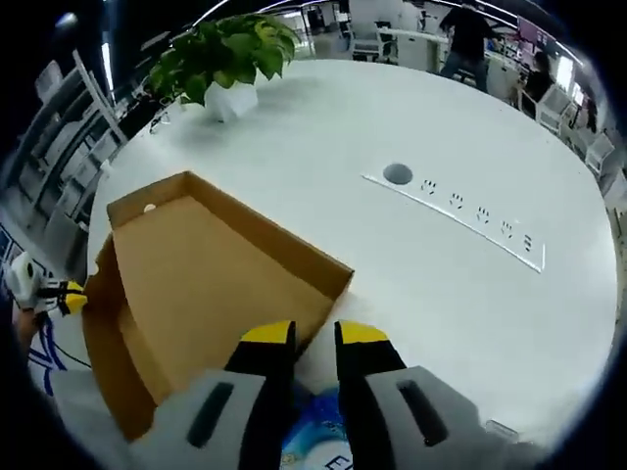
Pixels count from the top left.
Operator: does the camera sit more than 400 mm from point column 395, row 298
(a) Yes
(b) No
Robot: b
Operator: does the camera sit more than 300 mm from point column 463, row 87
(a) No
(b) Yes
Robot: b
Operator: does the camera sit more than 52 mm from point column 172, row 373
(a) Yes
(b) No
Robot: a
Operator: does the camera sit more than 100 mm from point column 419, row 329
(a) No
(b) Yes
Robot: b
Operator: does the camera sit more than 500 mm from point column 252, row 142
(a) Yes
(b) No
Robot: b
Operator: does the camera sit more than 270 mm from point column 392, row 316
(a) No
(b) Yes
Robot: a
